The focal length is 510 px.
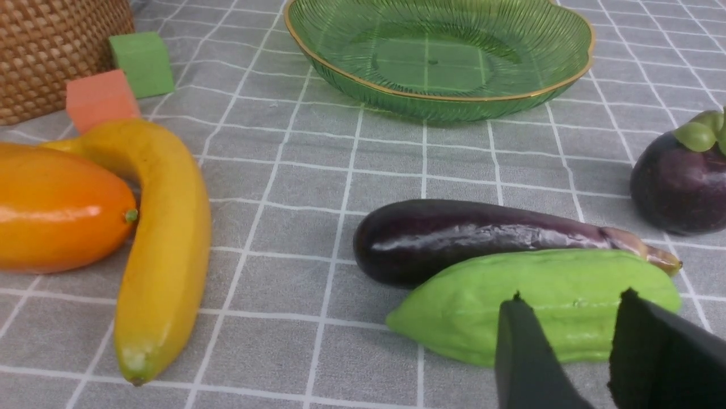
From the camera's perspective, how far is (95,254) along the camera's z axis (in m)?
0.25

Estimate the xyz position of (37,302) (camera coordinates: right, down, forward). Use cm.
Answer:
(-16.5, 4.3, 25.2)

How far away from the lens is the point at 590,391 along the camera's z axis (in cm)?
23.3

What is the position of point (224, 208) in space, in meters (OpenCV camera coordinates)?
(-0.089, -0.003, 0.306)

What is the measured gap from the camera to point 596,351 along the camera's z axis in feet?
0.72

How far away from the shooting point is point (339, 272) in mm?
276

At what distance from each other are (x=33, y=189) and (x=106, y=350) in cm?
8.1

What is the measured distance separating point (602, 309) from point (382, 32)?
367 millimetres

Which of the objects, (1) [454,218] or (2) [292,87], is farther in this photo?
(2) [292,87]

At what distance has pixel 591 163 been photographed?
0.36m

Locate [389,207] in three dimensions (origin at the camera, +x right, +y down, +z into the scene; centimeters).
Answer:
(0.8, -0.3, 25.6)

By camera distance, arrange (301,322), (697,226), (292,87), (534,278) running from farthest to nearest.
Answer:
(292,87) → (697,226) → (301,322) → (534,278)

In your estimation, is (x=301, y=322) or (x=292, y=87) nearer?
(x=301, y=322)

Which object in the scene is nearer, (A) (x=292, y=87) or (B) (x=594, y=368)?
(B) (x=594, y=368)

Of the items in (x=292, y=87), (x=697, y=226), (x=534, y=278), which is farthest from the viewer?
(x=292, y=87)

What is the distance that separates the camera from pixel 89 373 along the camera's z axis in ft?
0.75

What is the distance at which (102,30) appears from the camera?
0.39 m

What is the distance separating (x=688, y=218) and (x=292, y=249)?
222 mm

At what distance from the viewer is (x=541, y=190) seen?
0.33 metres

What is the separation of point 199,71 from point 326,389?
298 mm

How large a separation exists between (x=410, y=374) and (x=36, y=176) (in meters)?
0.20

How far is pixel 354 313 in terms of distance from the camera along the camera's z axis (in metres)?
0.26

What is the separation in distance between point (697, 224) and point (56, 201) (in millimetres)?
332
